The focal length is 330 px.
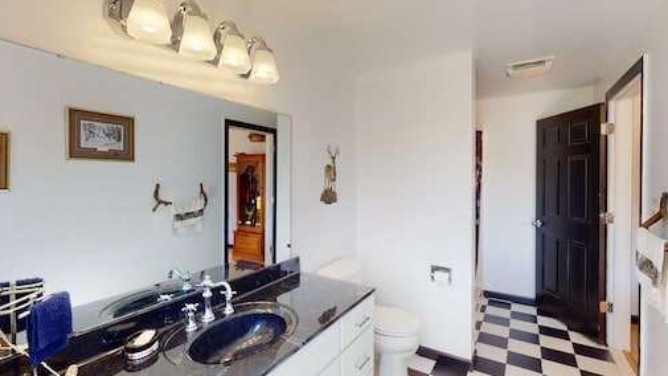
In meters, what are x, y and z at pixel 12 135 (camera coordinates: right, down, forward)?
(-0.91, -0.15, 0.88)

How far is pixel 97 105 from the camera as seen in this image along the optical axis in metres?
1.07

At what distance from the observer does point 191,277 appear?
1404mm

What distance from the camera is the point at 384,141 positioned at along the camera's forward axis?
2.62 m

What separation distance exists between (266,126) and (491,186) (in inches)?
108

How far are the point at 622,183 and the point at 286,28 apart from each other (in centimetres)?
266

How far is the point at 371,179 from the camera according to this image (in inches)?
106

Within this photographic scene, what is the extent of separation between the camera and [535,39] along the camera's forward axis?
6.75ft

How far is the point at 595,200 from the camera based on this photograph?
263cm

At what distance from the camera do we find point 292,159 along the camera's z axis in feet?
6.51

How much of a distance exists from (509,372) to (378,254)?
3.73 ft

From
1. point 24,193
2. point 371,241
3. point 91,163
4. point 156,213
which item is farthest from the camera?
point 371,241

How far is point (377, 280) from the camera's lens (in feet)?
8.76

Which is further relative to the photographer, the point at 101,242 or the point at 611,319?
the point at 611,319

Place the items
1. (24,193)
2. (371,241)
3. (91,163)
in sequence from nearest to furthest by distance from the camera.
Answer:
(24,193)
(91,163)
(371,241)

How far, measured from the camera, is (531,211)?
341 cm

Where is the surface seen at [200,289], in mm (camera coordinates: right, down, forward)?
(-573, 429, 1386)

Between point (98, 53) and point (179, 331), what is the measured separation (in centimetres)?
103

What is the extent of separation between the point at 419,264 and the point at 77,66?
7.54 ft

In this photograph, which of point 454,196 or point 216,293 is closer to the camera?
point 216,293

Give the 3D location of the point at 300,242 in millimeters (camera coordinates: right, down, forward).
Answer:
(-212, 340, 2053)

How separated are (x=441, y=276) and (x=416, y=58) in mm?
1561

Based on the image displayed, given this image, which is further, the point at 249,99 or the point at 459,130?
the point at 459,130
